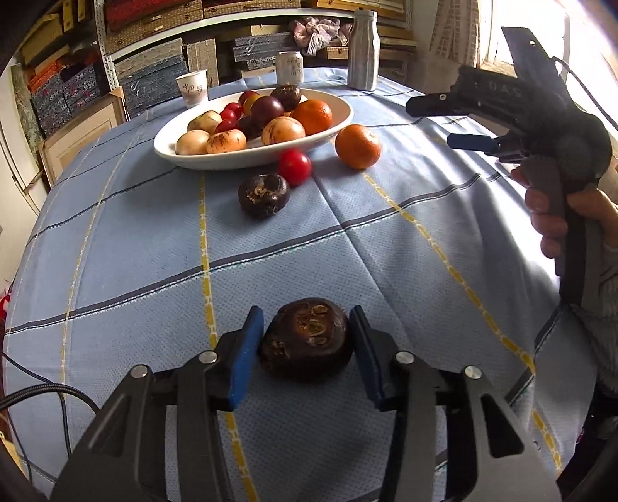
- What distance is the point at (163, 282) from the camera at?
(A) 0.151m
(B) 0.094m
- A
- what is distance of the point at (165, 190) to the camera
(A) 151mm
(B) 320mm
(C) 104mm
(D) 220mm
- D
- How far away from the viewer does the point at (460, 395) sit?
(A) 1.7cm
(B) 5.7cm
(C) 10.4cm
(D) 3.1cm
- B
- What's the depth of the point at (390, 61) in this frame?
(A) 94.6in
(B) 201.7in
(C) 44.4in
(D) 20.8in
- C
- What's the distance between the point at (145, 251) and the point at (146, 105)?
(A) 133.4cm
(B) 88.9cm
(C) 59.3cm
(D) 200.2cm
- A
